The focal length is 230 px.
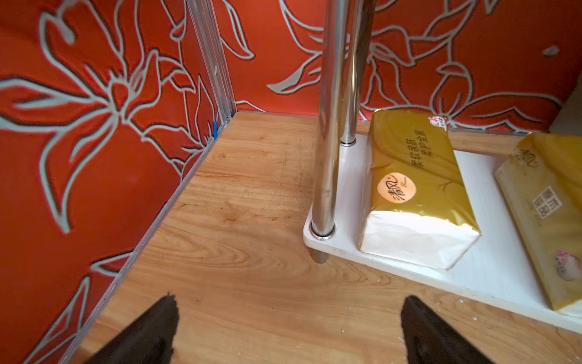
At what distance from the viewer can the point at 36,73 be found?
218 millimetres

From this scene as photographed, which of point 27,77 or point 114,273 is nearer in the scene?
point 27,77

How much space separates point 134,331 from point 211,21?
53.2 cm

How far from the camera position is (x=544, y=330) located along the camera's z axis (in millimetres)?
243

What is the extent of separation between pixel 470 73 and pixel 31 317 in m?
0.727

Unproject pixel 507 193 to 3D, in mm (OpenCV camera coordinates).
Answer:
(250, 12, 269)

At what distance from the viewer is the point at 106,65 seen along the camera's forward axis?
0.282 m

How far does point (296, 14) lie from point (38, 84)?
391 millimetres

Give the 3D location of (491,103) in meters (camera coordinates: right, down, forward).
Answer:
(0.395, -0.145, 0.456)

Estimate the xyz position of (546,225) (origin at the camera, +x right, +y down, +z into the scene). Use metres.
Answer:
(0.231, 0.037, 0.212)

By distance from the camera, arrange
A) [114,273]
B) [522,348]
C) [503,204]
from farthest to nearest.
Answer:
[114,273] → [503,204] → [522,348]

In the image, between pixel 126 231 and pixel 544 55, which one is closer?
pixel 126 231

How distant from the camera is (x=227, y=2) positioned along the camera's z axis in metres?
0.435

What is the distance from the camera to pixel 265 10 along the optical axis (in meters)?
0.430

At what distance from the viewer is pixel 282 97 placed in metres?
0.537

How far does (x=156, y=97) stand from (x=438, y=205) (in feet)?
1.358

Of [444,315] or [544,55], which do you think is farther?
[544,55]

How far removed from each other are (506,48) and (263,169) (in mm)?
463

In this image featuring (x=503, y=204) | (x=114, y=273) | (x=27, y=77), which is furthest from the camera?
(x=114, y=273)

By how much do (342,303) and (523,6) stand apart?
50.0 cm

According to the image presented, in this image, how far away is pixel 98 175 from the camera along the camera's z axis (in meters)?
0.289

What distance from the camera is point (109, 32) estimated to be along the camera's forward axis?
0.279 m

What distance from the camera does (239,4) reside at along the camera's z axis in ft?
1.420
